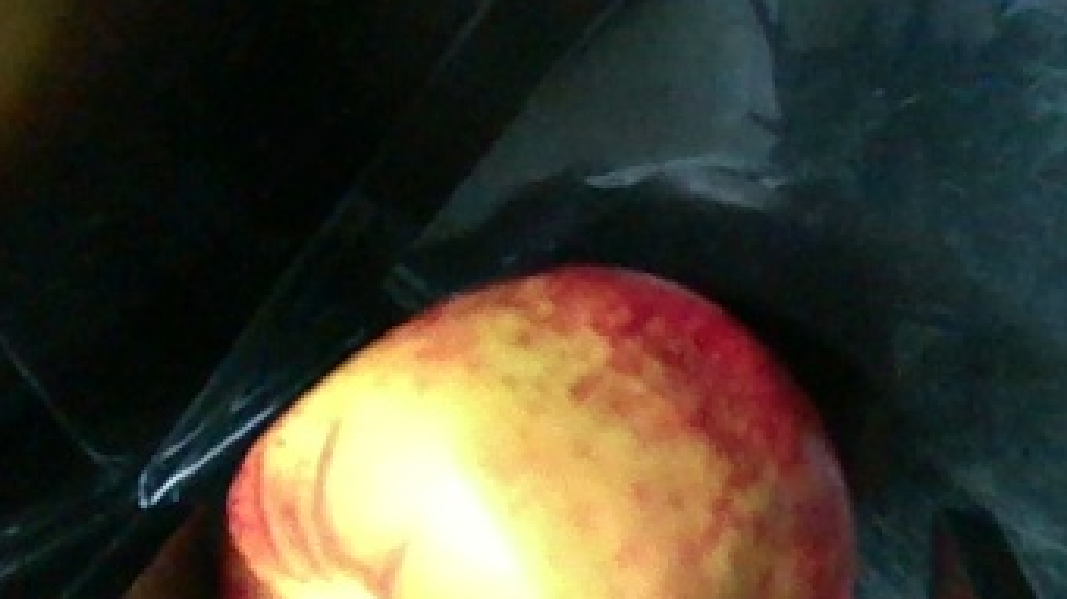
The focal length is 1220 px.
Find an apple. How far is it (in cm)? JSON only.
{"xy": [538, 559], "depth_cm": 11.9}
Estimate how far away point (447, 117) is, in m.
0.190
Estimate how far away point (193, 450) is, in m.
0.212
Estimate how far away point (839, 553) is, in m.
0.141
